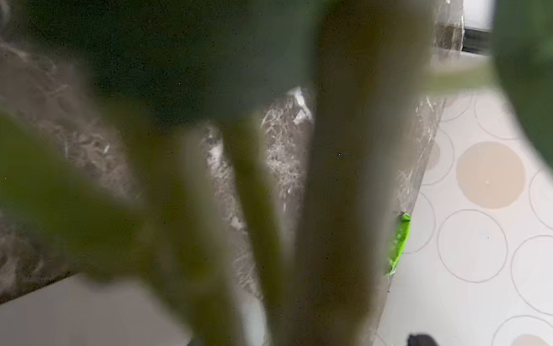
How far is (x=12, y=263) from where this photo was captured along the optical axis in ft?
0.426

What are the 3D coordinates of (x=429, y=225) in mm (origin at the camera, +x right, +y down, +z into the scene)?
(252, 78, 705)

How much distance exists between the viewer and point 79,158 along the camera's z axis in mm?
136

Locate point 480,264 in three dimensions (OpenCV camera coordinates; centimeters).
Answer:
(31.7, 13.0, 66.5)

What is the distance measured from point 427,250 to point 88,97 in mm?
656

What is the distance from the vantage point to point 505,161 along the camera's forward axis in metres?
0.682

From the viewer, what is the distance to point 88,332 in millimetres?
129

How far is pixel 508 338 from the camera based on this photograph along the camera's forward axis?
63.1 centimetres

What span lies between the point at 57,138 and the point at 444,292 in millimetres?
662

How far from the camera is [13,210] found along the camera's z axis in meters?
0.124

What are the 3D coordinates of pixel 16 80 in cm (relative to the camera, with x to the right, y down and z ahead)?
(-6.6, -2.3, 11.3)

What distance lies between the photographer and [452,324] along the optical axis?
664 mm

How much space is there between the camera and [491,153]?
69.1 centimetres

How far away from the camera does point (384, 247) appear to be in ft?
0.277
